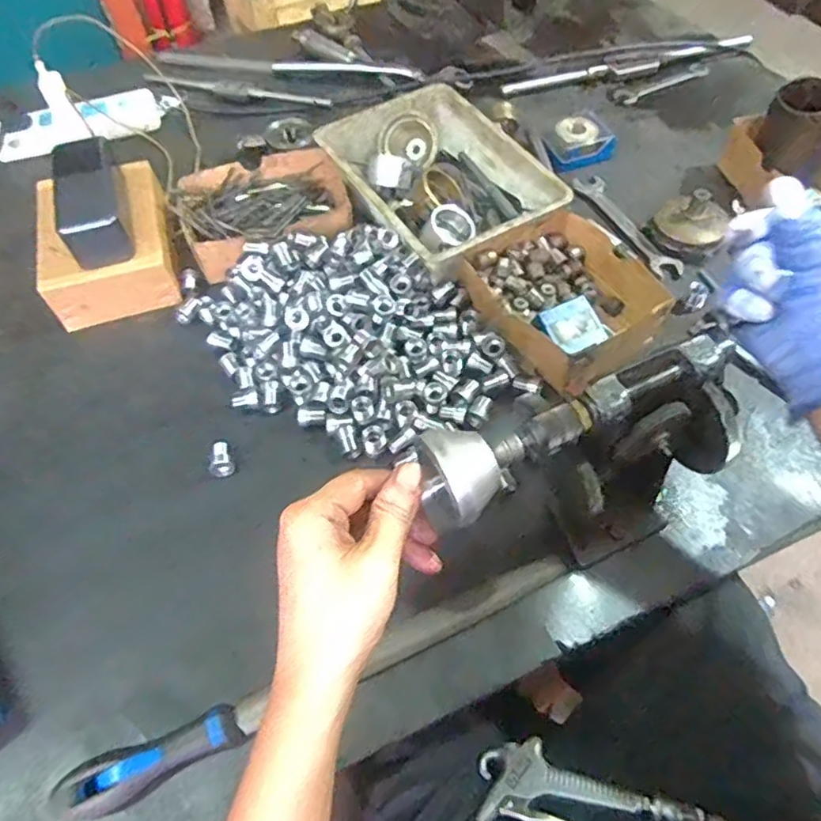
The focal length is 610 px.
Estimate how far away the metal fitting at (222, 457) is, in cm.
51.3
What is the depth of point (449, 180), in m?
0.627
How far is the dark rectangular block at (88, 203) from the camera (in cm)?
59.2
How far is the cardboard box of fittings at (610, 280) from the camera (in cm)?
58.5
